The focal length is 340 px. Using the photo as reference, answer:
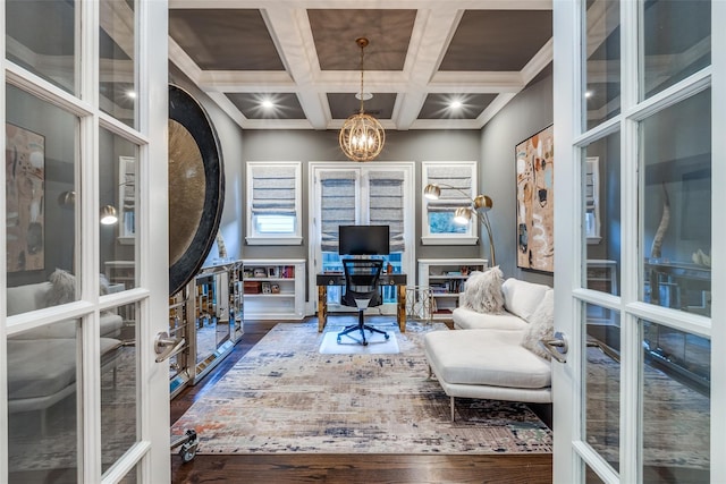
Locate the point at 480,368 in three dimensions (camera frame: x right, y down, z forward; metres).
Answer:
(0.73, 0.79, 2.15)

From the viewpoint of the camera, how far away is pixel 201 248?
1390 millimetres

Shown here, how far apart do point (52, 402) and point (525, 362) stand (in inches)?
89.5

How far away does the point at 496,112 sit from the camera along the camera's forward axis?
464cm

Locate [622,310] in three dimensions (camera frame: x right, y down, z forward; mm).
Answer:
(537, 141, 713)

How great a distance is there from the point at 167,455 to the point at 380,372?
232 cm

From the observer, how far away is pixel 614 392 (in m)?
0.76

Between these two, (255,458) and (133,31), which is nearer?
(133,31)

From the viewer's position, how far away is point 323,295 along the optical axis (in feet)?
15.5

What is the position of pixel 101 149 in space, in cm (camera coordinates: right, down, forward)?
(-55, -19, 72)

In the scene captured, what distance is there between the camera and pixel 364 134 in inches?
144

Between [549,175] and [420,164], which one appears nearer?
[549,175]

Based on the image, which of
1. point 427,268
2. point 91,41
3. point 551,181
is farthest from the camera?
point 427,268

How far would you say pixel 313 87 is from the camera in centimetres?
380

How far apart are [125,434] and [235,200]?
4.52 meters

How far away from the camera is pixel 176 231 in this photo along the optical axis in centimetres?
142

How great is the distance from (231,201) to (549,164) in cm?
395

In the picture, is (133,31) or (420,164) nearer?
(133,31)

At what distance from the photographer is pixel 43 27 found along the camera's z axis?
59 centimetres

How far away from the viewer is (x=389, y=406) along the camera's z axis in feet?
8.04

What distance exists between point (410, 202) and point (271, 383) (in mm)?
3408

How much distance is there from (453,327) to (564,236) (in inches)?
160

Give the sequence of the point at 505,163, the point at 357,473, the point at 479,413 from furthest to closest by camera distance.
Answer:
the point at 505,163 → the point at 479,413 → the point at 357,473
